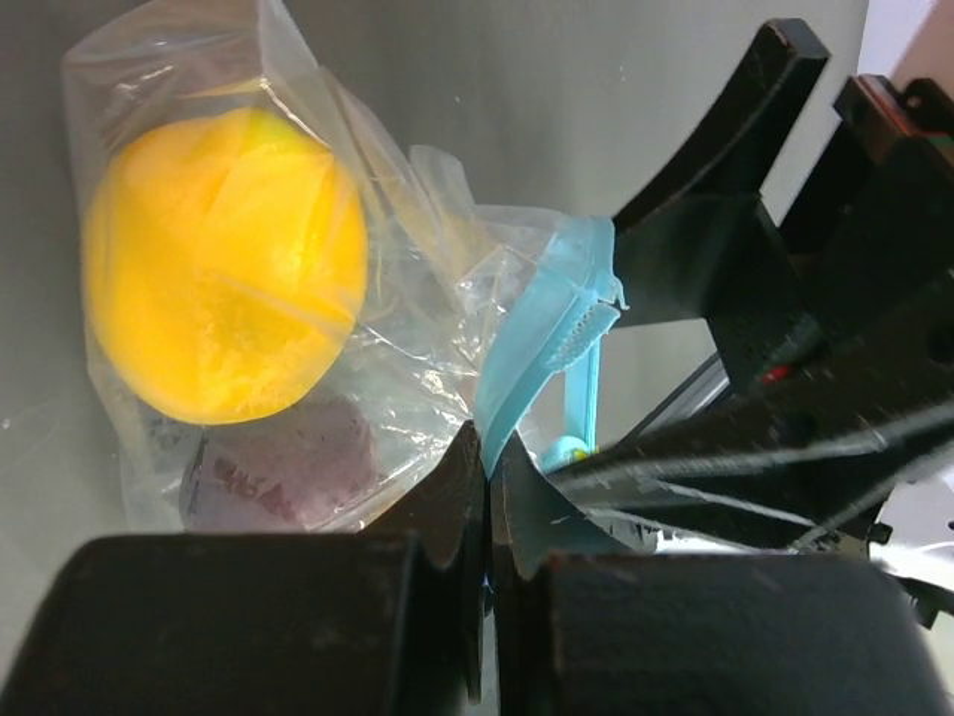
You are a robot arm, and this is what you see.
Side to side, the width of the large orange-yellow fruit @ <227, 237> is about 0.075 metres.
